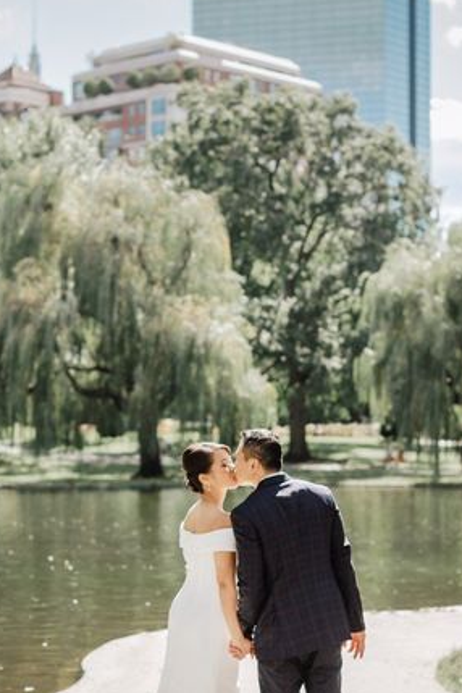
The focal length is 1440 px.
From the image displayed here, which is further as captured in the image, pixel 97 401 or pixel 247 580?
pixel 97 401

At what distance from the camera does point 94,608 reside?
15781 mm

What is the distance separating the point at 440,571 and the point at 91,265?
62.3 feet

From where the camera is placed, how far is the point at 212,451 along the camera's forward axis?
6.46m

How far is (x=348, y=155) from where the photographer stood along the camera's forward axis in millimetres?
51546

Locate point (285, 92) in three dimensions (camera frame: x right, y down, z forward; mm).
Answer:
(1964, -9208, 52350)

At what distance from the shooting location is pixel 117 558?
2061 centimetres

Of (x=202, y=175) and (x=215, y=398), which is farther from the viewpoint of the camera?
(x=202, y=175)

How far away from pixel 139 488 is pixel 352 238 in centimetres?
1869

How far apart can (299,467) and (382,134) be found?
579 inches

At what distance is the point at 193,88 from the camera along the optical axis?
176 feet

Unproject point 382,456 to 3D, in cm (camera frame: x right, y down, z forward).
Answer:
(551, 401, 5236)

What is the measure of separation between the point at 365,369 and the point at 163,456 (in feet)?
33.0

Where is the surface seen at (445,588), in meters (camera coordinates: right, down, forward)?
(2.60, 2.94, 17.40)

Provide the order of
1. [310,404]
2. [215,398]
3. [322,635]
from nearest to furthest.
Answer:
1. [322,635]
2. [215,398]
3. [310,404]

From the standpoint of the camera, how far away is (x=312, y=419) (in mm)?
71673

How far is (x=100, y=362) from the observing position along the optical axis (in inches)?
1474

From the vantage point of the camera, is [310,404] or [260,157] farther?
[310,404]

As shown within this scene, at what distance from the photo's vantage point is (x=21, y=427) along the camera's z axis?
36.6 m

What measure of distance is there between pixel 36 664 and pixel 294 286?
38.4m

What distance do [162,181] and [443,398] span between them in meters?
9.43

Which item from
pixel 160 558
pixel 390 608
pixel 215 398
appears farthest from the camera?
pixel 215 398

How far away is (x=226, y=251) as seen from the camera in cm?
3849
